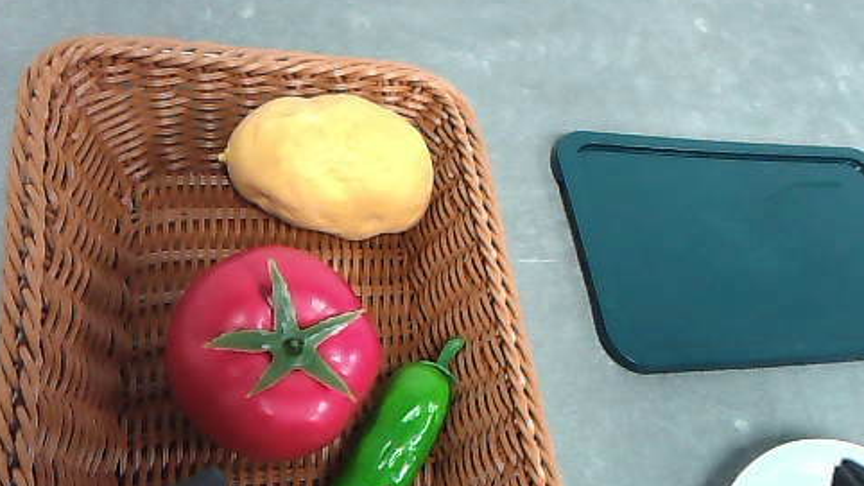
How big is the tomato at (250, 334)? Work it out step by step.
Physical span: about 7.8 cm
Edges: (196, 280), (345, 428)
Apparent span = sqrt((345 - 196)^2 + (428 - 280)^2) = 210 px
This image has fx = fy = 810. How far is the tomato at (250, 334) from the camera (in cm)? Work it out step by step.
Depth = focal length * physical span / apparent span = 810 * 7.8 / 210 = 30.1 cm
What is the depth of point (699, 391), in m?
0.456
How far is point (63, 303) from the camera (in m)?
0.309
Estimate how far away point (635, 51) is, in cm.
58.3
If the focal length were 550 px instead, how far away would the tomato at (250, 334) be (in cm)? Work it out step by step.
Depth = focal length * physical span / apparent span = 550 * 7.8 / 210 = 20.4 cm
